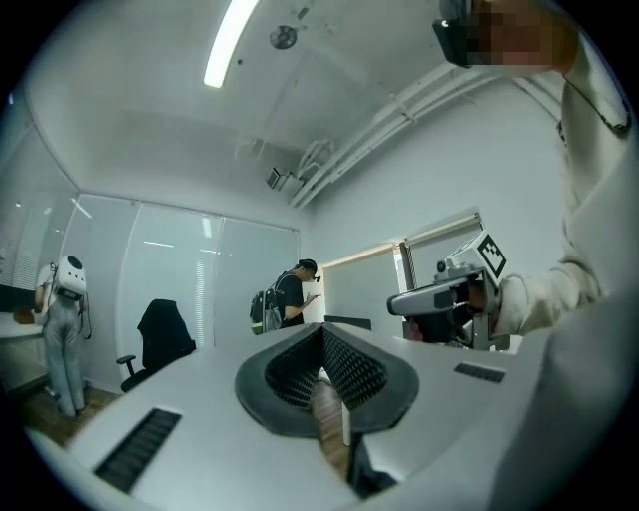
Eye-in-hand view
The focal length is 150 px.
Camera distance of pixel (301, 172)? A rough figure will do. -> It's about 203 cm away.
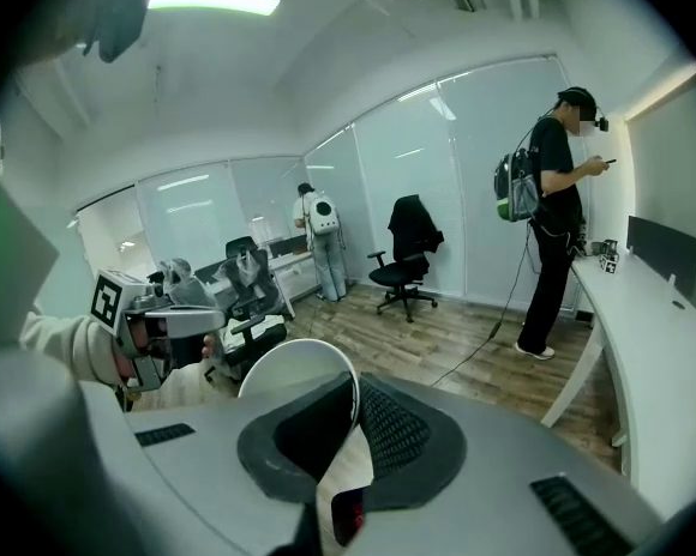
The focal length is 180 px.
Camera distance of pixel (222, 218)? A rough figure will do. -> It's about 213 cm away.
